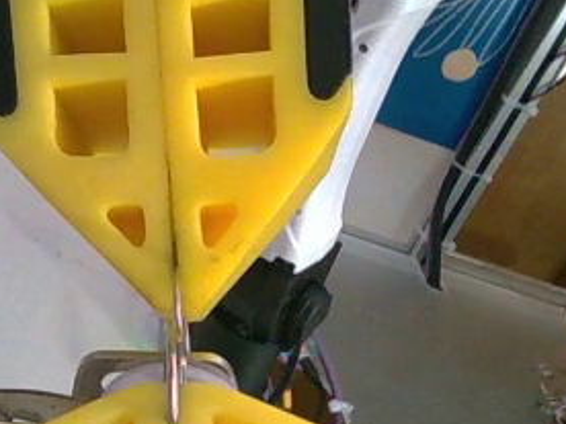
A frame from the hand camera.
[INFO] depth of point (87, 72): 10.1 centimetres
[INFO] farther from camera (point (521, 171) vs point (318, 156)): point (521, 171)
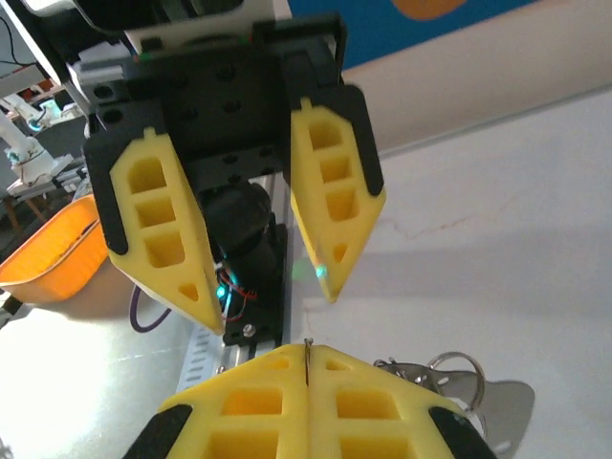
[INFO] depth of point (67, 364): 48.5 centimetres
[INFO] farther from camera (point (42, 376) vs point (478, 311)): point (42, 376)
